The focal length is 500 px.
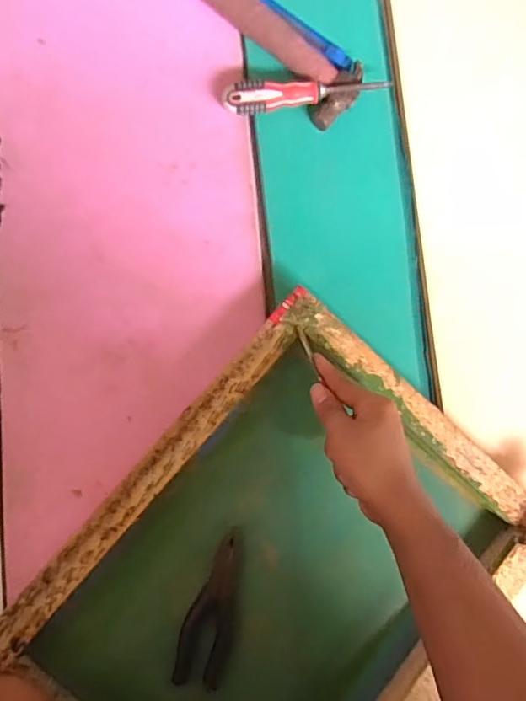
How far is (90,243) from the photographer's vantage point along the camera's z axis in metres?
0.515

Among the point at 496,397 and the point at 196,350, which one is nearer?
the point at 196,350

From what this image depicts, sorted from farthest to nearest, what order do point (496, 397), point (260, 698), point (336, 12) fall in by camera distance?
point (496, 397)
point (336, 12)
point (260, 698)

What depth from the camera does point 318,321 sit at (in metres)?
0.508

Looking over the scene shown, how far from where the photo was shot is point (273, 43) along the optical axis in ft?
1.768

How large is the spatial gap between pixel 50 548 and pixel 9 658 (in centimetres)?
9.2

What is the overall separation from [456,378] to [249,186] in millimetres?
451

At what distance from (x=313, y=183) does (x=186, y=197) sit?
14.3 cm

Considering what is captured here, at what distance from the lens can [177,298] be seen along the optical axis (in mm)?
529

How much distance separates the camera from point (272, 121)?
0.547 meters

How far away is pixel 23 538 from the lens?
0.478m

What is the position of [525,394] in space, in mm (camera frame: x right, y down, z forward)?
(355, 60, 676)

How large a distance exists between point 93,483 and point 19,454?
7.5cm

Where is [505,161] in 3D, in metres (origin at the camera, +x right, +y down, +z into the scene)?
(0.323, -0.252, 0.666)

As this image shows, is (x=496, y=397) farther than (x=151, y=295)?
Yes

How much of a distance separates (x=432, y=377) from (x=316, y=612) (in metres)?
0.274

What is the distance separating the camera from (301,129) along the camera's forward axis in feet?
1.815

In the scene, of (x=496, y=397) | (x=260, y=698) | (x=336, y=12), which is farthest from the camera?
(x=496, y=397)

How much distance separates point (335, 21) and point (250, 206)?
246 millimetres

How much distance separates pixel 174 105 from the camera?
1.760 ft

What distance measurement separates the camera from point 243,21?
53.9 cm

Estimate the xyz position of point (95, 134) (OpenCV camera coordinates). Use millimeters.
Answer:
(-174, -225, 520)

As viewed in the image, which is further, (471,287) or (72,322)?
(471,287)
